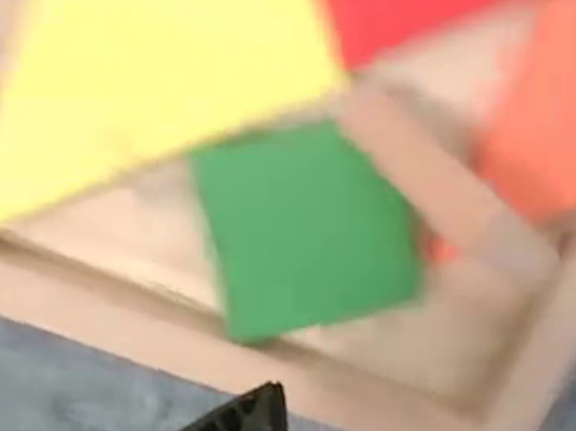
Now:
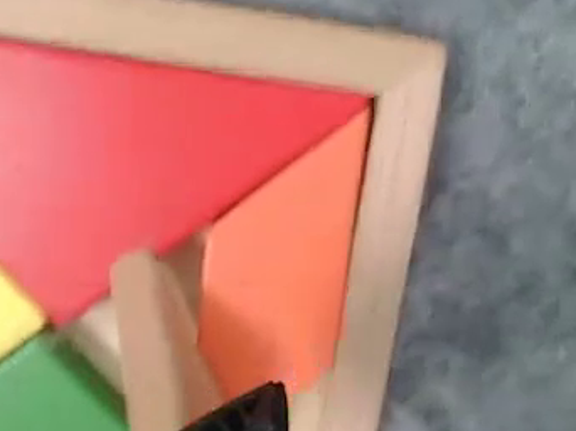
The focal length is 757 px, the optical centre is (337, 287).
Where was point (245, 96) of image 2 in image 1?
out of view
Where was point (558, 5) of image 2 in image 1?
out of view
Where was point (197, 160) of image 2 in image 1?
out of view
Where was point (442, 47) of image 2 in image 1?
out of view
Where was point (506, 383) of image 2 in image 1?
out of view
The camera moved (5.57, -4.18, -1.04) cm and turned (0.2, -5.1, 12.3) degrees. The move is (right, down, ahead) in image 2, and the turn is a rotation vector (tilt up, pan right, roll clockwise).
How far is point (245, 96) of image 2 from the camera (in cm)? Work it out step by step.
In image 1: out of view, so can't triangulate
Depth ~ 12.4 cm
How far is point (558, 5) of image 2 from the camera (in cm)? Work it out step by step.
In image 1: out of view, so can't triangulate
Depth ~ 13.2 cm
